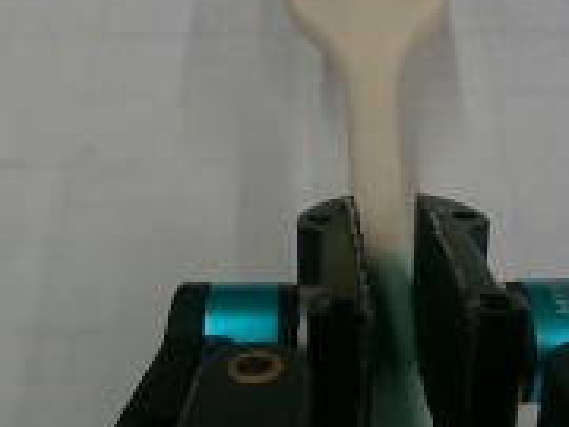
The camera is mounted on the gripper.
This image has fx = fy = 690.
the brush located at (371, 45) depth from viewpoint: 12.5 cm
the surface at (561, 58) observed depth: 16.4 cm
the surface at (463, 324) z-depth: 7.2 cm
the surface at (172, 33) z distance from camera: 17.4 cm
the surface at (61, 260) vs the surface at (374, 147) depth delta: 3.3 cm
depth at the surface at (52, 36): 17.5 cm
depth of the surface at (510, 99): 15.8 cm
